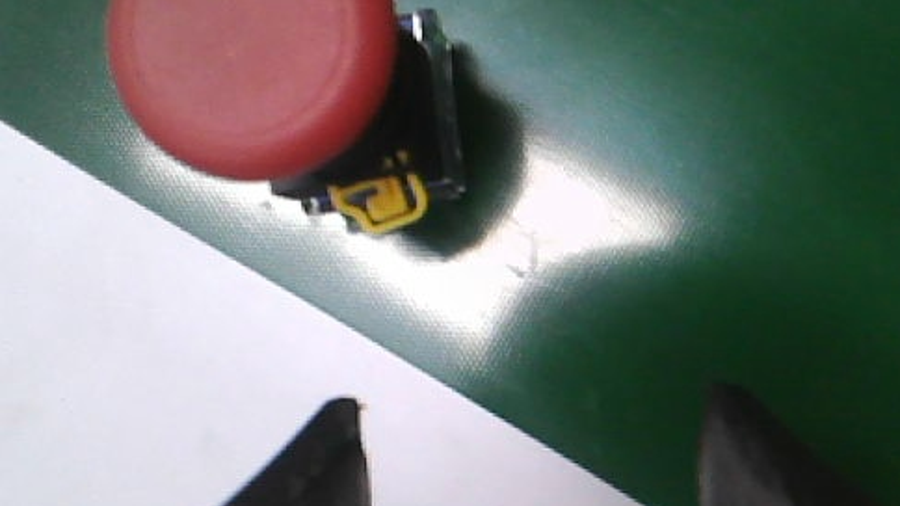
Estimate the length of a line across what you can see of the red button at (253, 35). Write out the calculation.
True size ≈ 3.3 cm
Edge pixels: (108, 35), (395, 35)
Apparent size = 395 - 108 = 287 px
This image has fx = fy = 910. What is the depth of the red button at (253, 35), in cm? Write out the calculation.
Depth = focal length × true size / apparent size = 910 × 3.3 / 287 = 10.5 cm
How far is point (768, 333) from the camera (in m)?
0.180
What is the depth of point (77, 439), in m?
0.264
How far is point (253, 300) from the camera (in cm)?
26.1
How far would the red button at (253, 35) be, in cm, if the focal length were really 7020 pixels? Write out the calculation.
Depth = focal length × true size / apparent size = 7020 × 3.3 / 287 = 80.7 cm
